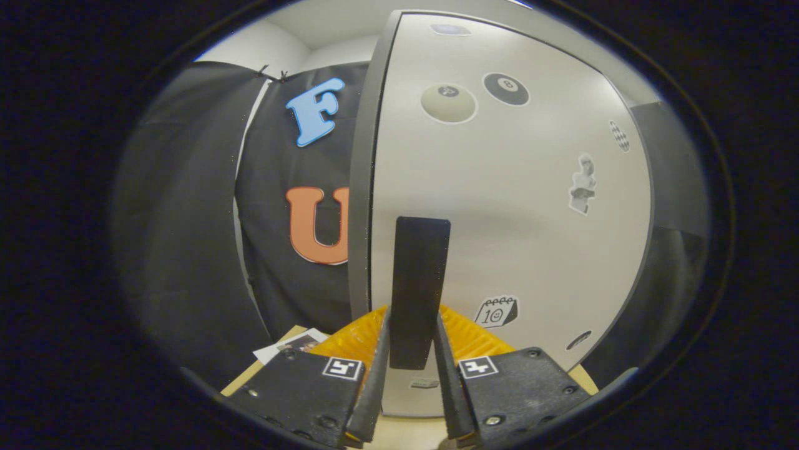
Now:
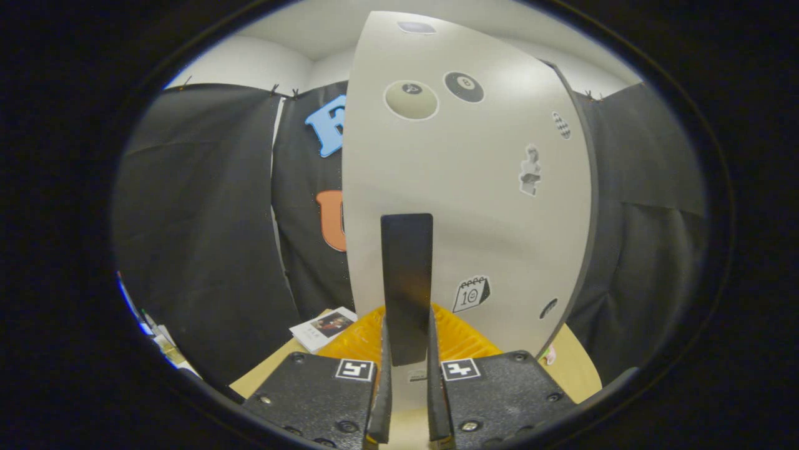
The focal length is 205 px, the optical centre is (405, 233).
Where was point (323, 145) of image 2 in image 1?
[302, 133]
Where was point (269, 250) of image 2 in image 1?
[231, 252]
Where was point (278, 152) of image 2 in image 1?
[251, 139]
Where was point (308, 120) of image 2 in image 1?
[290, 104]
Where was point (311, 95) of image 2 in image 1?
[299, 78]
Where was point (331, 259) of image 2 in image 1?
[300, 267]
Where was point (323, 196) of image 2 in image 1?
[295, 193]
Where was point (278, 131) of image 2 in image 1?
[255, 115]
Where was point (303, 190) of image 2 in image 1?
[273, 185]
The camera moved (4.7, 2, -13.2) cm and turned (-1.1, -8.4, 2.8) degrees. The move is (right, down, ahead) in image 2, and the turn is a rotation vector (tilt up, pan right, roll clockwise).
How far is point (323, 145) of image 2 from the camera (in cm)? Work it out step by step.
Same point in image 1: (302, 133)
Lens distortion: too large to triangulate
Depth ~ 89.0 cm
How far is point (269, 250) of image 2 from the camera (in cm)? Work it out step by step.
Same point in image 1: (231, 252)
Lens distortion: too large to triangulate
Depth ~ 91.7 cm
